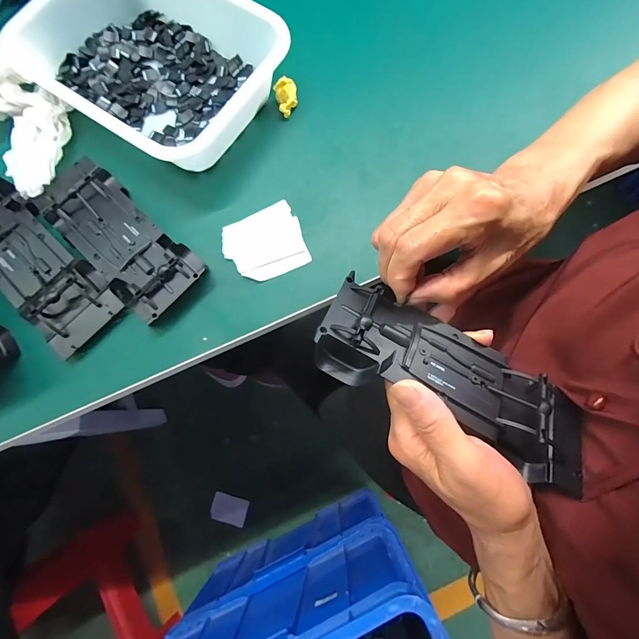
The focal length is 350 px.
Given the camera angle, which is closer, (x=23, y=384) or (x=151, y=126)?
(x=23, y=384)

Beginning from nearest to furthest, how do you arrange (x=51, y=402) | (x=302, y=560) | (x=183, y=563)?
(x=51, y=402)
(x=302, y=560)
(x=183, y=563)

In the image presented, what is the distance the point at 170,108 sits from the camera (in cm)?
38.6

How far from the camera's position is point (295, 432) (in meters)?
1.007

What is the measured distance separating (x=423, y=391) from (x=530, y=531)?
109 mm

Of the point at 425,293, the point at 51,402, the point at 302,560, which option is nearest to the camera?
the point at 425,293

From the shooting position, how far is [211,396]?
39.44 inches

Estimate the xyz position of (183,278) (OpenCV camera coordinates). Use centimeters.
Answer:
(-12.5, -3.8, 32.6)

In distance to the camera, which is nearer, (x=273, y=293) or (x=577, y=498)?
(x=577, y=498)

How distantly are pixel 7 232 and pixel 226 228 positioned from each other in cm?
20.9

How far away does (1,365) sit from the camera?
0.331 metres

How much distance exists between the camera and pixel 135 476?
0.959 metres

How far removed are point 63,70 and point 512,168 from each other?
45.3cm

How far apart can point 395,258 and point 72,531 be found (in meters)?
1.061

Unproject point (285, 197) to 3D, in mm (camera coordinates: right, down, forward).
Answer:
(-35, -126, 365)

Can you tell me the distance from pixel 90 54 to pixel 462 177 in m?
0.432

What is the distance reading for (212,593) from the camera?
75.9cm

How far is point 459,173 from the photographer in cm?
21.8

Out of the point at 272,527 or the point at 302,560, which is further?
the point at 272,527

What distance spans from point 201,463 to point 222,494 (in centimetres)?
10.2

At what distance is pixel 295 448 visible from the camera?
1.008 m

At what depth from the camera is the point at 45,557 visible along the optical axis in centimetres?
78.9

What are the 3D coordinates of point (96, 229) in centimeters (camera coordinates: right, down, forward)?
(-21.6, -8.7, 34.1)
